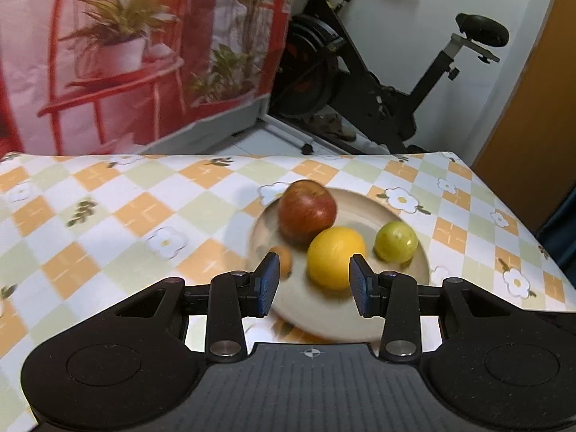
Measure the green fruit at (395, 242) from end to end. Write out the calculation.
Actual size ≈ 4.9 cm
Edges: (387, 263), (404, 222)
Size in the image = sqrt((404 - 387)^2 + (263 - 222)^2) = 44 px
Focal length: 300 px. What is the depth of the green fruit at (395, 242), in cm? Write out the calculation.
Distance = focal length * actual size / size in the image = 300 * 4.9 / 44 = 33.4 cm
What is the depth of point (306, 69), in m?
1.234
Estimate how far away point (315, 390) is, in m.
0.048
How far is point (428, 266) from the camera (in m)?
0.307
